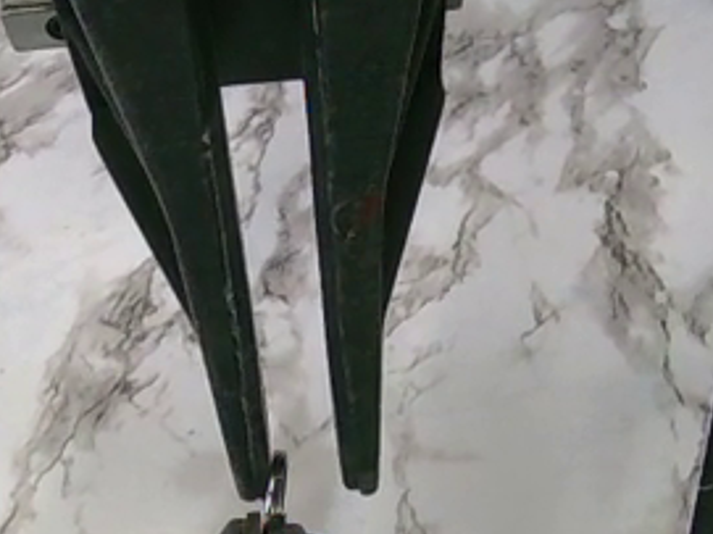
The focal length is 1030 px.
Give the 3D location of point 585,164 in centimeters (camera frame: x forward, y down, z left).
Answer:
(40.9, -3.8, -8.7)

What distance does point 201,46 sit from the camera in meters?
0.132

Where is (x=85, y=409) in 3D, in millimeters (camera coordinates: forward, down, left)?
(343, 48, 92)

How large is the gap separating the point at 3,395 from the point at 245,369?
0.239 m

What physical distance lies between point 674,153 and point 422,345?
0.442ft

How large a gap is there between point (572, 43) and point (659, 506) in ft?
0.789

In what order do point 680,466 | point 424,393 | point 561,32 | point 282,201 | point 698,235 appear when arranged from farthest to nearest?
point 561,32 > point 282,201 > point 698,235 > point 424,393 > point 680,466

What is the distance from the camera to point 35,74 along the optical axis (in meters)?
0.501

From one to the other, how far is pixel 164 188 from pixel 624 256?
265 millimetres

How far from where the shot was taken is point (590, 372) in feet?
1.094

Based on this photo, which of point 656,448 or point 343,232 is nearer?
point 343,232

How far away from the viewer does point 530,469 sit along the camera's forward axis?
1.010 feet

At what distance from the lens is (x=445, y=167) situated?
16.41 inches

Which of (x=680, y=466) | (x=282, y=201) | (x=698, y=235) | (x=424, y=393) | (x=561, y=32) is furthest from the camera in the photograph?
(x=561, y=32)

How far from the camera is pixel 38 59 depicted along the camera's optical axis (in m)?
0.511

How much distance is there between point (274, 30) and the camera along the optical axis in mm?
170

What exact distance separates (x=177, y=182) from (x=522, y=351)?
0.227 meters

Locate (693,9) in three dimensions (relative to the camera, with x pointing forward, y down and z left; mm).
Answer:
(480, -111, -148)

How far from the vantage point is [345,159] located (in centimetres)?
13.3

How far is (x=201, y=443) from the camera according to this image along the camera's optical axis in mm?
328

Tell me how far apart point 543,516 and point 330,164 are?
0.630 ft
